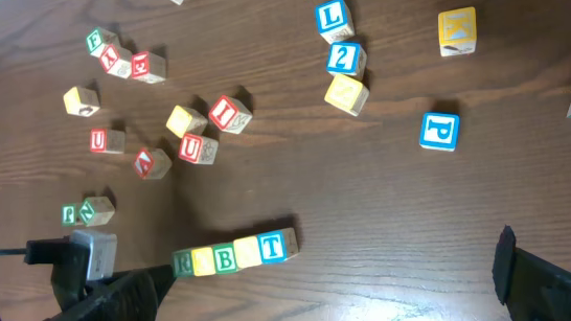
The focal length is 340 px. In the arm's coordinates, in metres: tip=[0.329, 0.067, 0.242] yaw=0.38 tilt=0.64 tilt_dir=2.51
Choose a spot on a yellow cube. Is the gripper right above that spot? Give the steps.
Yellow cube: at (346, 95)
Going straight down, the gripper lands at: (414, 225)
Error right in the image: about -0.057 m
Error up in the image: about 0.124 m
Image right, in the arm's axes = (cos(yaw), sin(yaw)) = (cos(0.38), sin(0.38)) = (0.929, 0.371)
Image up, in the arm's axes = (-sin(yaw), cos(yaw)) = (-0.371, 0.929)
Move = error right * image right + error up * image up = -0.057 * (0.929, 0.371) + 0.124 * (-0.371, 0.929) = (-0.099, 0.094) m
Target = tip + move = (0.329, 0.067) + (-0.099, 0.094) = (0.230, 0.161) m
Distance to move = sqrt((-0.099)^2 + 0.094^2) = 0.137 m
Lined up (within 0.02 m)? 0.137 >= 0.02, so no
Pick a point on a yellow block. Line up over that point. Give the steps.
Yellow block: at (247, 246)
Going straight down, the gripper lands at: (414, 225)
Error right in the image: about -0.169 m
Error up in the image: about -0.026 m
Image right, in the arm's axes = (cos(yaw), sin(yaw)) = (cos(0.38), sin(0.38)) = (0.929, 0.371)
Image up, in the arm's axes = (-sin(yaw), cos(yaw)) = (-0.371, 0.929)
Move = error right * image right + error up * image up = -0.169 * (0.929, 0.371) + (-0.026) * (-0.371, 0.929) = (-0.147, -0.087) m
Target = tip + move = (0.329, 0.067) + (-0.147, -0.087) = (0.182, -0.020) m
Distance to move = sqrt((-0.147)^2 + (-0.087)^2) = 0.171 m
Lined up before the move (within 0.02 m)? 0.171 >= 0.02, so no
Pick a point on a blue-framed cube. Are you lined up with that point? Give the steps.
Blue-framed cube: at (439, 132)
Going straight down, the gripper lands at: (414, 225)
Error right in the image: about 0.027 m
Error up in the image: about 0.083 m
Image right, in the arm's axes = (cos(yaw), sin(yaw)) = (cos(0.38), sin(0.38)) = (0.929, 0.371)
Image up, in the arm's axes = (-sin(yaw), cos(yaw)) = (-0.371, 0.929)
Move = error right * image right + error up * image up = 0.027 * (0.929, 0.371) + 0.083 * (-0.371, 0.929) = (-0.006, 0.087) m
Target = tip + move = (0.329, 0.067) + (-0.006, 0.087) = (0.323, 0.154) m
Distance to move = sqrt((-0.006)^2 + 0.087^2) = 0.087 m
Lined up (within 0.02 m)? 0.087 >= 0.02, so no
